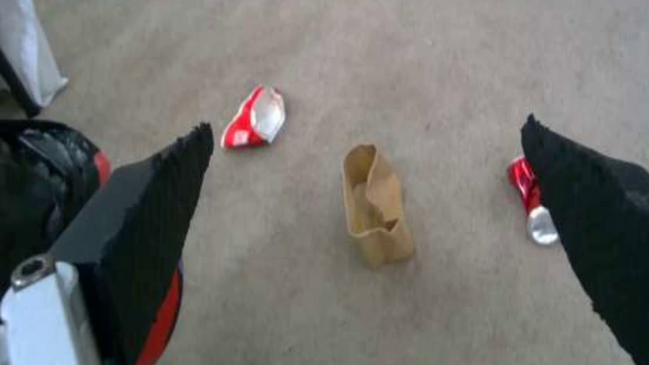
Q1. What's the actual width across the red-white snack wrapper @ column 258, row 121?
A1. 9.7 centimetres

